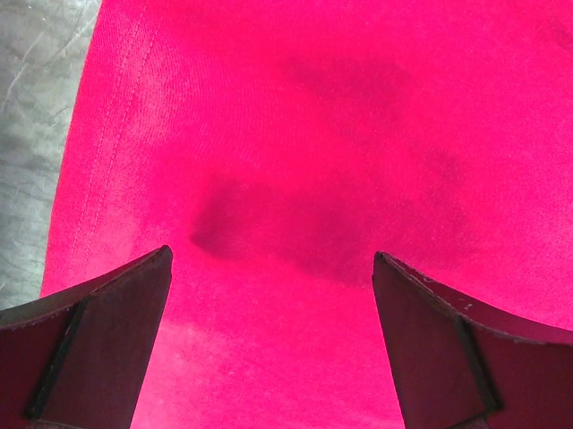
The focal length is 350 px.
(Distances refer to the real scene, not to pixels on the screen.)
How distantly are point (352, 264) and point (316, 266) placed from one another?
0.018 meters

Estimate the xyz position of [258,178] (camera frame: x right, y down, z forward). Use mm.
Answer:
(-12, -17, 156)

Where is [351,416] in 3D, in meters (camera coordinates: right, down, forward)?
(0.041, 0.124, 0.214)

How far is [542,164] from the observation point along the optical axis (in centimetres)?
15.1

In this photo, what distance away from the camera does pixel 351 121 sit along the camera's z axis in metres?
0.146

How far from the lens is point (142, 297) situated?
120 millimetres

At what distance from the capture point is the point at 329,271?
17.4 centimetres

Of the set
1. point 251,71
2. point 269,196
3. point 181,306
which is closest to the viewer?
point 251,71

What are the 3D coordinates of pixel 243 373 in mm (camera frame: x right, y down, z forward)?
(-24, 91, 203)

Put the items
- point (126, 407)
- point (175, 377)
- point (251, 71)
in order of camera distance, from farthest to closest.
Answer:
point (175, 377) > point (251, 71) > point (126, 407)

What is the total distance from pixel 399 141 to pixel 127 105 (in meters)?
0.115

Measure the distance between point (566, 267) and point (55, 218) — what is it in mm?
250

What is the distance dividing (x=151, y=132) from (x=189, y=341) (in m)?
0.115

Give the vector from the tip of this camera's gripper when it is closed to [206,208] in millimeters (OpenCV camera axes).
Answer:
(-31, -21, 13)

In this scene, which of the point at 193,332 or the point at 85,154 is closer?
the point at 85,154

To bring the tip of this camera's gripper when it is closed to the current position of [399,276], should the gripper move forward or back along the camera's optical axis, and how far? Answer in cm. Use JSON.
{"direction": "back", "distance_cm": 3.3}

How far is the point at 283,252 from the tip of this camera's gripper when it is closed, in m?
0.022

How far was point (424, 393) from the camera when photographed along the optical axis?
94 millimetres

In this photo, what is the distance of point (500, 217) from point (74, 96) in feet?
0.639

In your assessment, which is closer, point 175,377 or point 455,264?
point 455,264

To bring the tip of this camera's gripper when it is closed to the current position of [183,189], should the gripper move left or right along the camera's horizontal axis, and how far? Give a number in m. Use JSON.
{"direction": "left", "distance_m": 0.040}

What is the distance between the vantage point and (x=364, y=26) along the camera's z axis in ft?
0.432

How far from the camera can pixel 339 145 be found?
150mm

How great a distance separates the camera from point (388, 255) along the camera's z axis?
0.137m

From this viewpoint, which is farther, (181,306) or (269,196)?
(181,306)

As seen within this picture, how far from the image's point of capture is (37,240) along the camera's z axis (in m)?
0.171
